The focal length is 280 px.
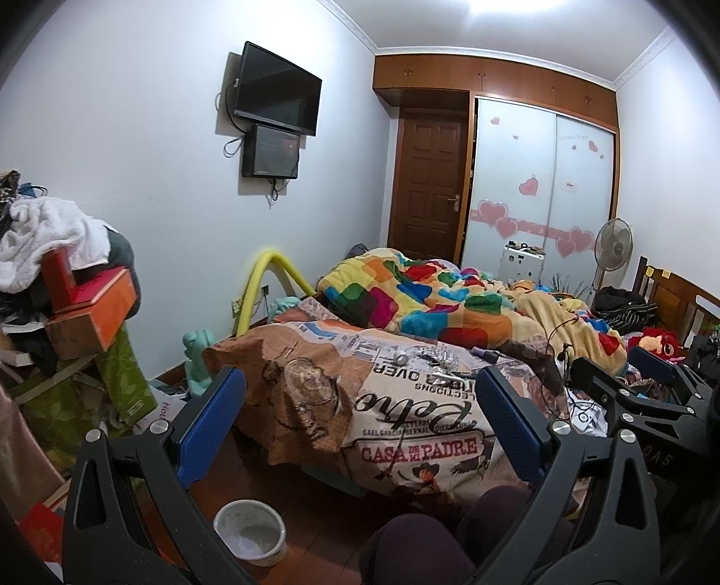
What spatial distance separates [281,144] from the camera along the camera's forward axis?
4.496ft

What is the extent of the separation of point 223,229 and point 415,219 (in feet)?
8.060

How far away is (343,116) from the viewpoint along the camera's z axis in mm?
1994

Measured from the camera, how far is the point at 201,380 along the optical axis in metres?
0.992

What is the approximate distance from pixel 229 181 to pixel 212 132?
28.0cm

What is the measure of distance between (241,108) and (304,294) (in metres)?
1.396

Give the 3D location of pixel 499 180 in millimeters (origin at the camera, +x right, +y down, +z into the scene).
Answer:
(1275, -1000, 2155)

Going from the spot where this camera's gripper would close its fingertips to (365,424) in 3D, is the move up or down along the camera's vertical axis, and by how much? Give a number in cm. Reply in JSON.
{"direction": "down", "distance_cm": 25.9}

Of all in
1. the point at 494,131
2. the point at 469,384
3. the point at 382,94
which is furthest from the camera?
the point at 382,94

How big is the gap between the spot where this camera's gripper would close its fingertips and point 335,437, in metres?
0.527

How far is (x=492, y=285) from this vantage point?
4.582 ft

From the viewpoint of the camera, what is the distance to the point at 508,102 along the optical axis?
1858mm

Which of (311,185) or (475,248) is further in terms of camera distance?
(475,248)

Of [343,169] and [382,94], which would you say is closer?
[343,169]

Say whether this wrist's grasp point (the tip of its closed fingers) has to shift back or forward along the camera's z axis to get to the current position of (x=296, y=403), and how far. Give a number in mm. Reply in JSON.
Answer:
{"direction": "forward", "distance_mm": 444}

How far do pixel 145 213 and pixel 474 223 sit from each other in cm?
248.5

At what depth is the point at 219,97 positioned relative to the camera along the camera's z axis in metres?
0.965

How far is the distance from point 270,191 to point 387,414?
140.9 cm

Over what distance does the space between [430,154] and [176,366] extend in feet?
10.474

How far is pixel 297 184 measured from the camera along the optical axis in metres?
1.730

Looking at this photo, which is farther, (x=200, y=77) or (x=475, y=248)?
(x=475, y=248)

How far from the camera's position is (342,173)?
2229 mm

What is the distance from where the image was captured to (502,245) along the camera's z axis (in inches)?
91.03

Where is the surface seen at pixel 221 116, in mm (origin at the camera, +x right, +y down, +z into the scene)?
(-672, -843, 1022)

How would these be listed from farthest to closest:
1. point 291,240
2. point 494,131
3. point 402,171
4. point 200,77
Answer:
1. point 402,171
2. point 494,131
3. point 291,240
4. point 200,77

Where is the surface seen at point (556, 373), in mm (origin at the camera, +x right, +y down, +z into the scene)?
(617, 260, 679)

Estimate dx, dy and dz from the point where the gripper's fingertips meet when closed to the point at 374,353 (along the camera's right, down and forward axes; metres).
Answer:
(0.041, 0.144, 0.639)
